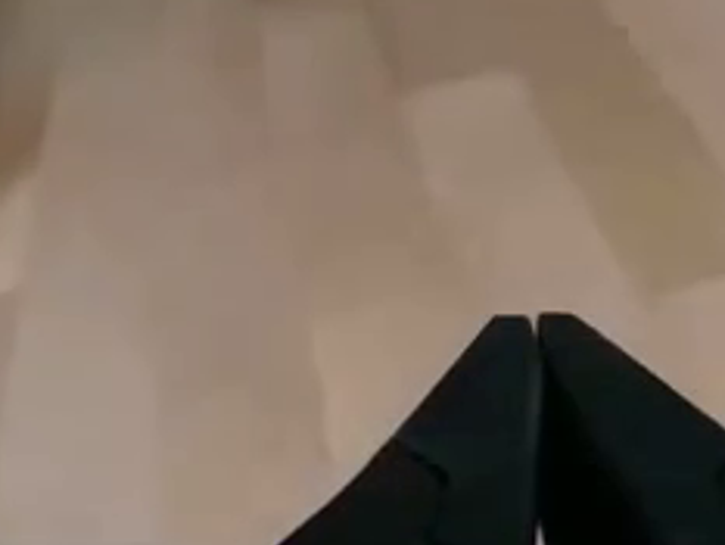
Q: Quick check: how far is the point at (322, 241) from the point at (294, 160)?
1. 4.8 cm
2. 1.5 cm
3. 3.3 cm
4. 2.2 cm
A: 1. 4.8 cm
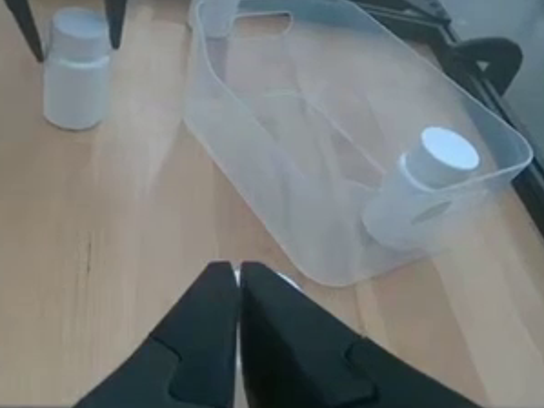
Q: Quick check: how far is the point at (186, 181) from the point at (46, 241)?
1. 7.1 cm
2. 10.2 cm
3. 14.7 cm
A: 2. 10.2 cm
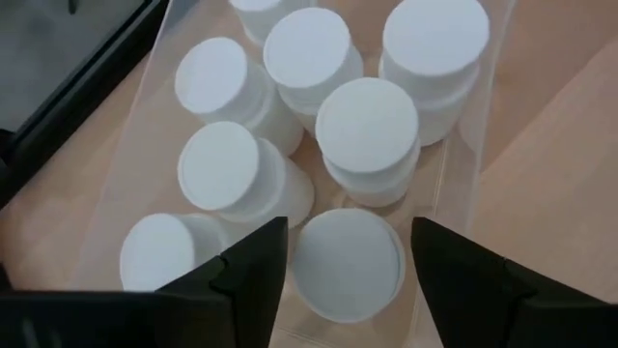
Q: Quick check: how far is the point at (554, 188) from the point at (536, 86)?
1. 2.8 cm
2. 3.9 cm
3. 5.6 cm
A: 3. 5.6 cm
